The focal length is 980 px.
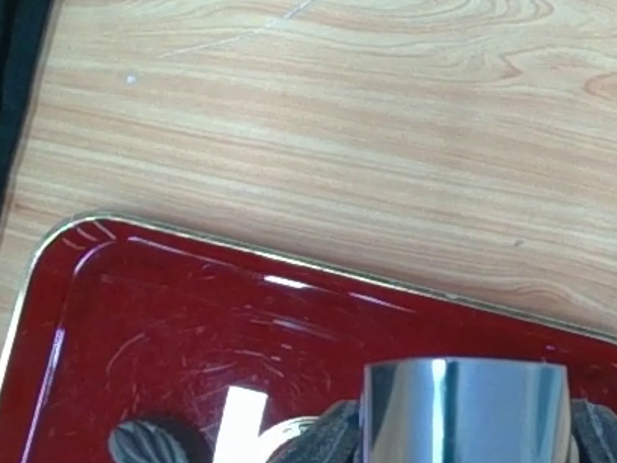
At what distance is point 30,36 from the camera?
40.8 cm

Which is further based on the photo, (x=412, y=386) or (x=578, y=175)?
(x=578, y=175)

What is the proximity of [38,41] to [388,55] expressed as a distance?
0.14m

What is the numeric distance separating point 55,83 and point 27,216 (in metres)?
0.05

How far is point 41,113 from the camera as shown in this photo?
0.41 m

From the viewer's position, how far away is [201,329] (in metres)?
0.38

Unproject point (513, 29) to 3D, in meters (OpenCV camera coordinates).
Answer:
(0.078, -0.076, 0.367)

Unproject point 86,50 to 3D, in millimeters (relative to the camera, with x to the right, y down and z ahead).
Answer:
(-84, -70, 407)

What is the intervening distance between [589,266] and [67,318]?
198 mm

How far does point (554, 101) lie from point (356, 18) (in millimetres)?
82

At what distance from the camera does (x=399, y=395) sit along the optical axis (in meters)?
0.11

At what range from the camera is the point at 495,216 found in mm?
358

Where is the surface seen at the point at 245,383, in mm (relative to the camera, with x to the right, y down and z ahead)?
(-22, 57, 368)

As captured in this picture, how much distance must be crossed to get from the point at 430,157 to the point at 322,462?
26.2 centimetres

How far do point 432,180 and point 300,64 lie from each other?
68mm

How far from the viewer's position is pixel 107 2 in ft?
1.34

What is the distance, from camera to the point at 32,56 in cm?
40.8

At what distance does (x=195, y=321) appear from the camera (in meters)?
0.38

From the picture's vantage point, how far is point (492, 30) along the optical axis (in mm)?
369
